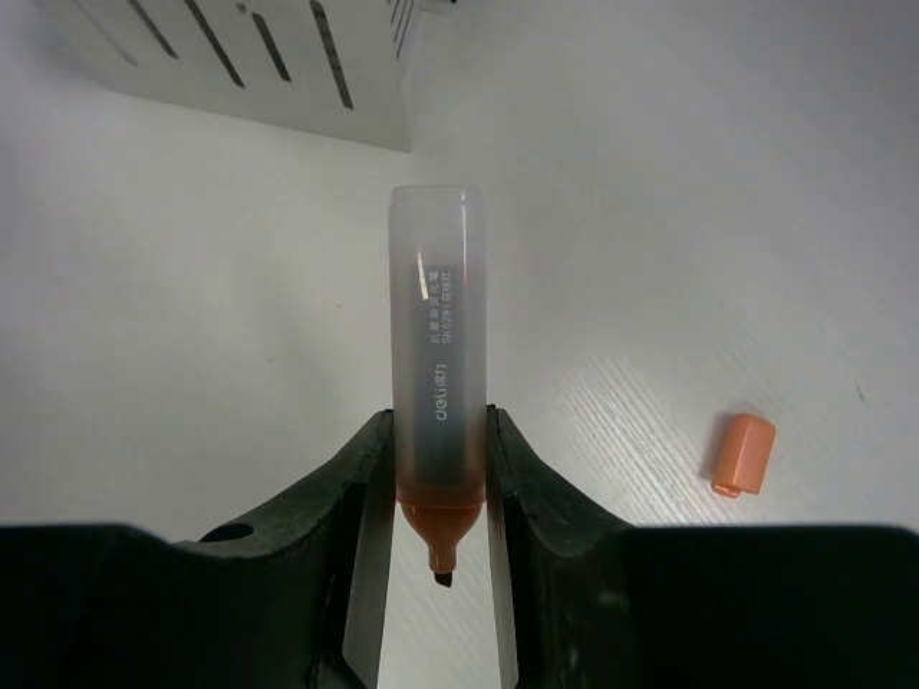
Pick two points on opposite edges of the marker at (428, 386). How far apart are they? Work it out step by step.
True size ≈ 2.2 cm
Opposite edges: (393, 387), (484, 385)
Apparent size = √((484 − 393)² + (387 − 385)²) = 91 px
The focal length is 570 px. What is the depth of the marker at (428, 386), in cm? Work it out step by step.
Distance from the camera = focal length × true size / apparent size = 570 × 2.2 / 91 = 13.8 cm
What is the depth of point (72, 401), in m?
0.31
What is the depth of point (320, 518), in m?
0.08
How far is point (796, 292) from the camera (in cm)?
32.8
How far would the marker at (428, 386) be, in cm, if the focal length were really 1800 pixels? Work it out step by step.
Distance from the camera = focal length × true size / apparent size = 1800 × 2.2 / 91 = 43.5 cm
